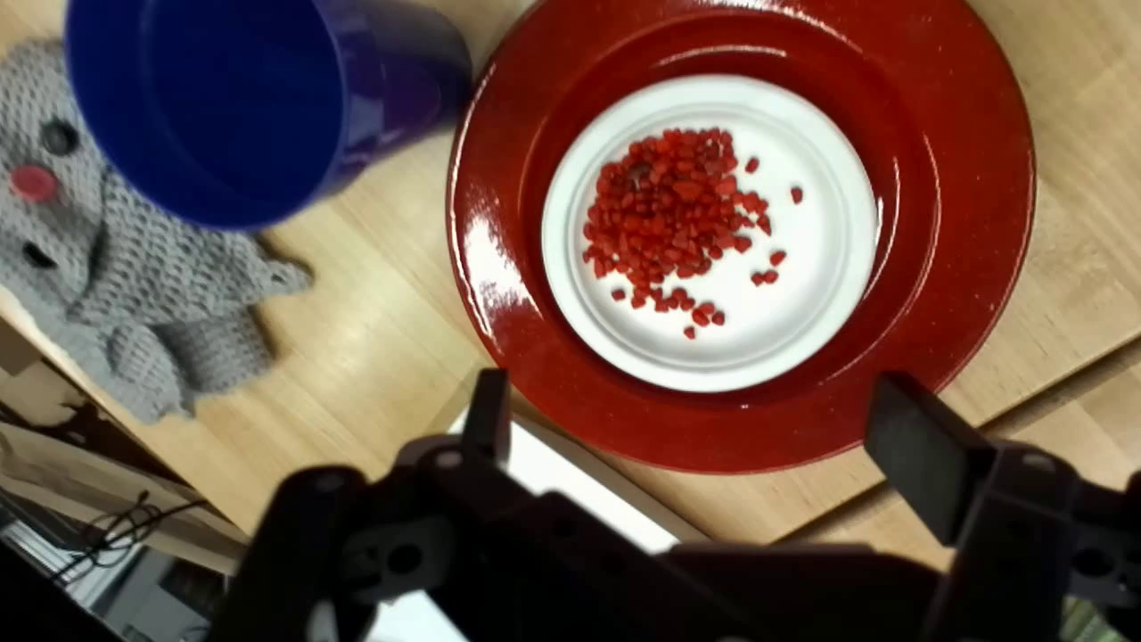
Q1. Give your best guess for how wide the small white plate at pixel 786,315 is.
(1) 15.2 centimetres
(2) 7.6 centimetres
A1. 1

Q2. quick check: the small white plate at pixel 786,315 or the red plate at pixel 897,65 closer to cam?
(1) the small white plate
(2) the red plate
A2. 2

